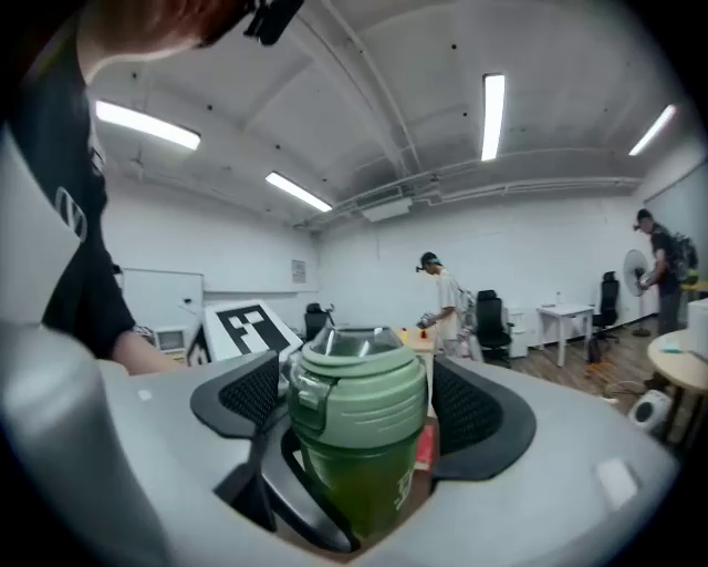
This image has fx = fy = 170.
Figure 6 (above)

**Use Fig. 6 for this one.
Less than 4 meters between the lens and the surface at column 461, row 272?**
yes

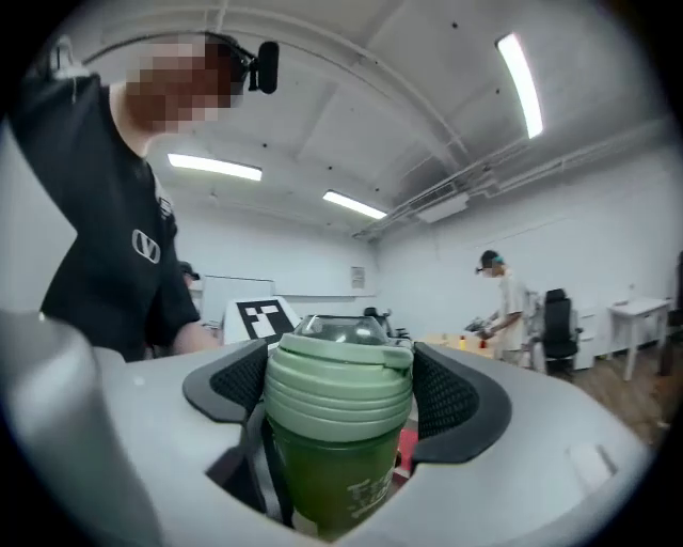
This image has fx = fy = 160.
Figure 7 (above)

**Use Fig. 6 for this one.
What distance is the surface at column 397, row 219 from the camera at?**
3.54 meters

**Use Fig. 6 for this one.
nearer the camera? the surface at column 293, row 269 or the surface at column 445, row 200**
the surface at column 445, row 200

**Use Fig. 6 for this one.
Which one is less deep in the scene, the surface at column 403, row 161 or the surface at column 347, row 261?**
the surface at column 403, row 161

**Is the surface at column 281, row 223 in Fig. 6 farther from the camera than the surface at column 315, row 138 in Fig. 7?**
yes

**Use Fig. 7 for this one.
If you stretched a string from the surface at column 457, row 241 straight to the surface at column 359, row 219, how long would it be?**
2.38 meters

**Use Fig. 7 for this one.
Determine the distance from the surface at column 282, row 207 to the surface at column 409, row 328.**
4.06 meters

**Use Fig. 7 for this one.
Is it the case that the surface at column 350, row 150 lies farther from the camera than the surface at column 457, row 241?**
no

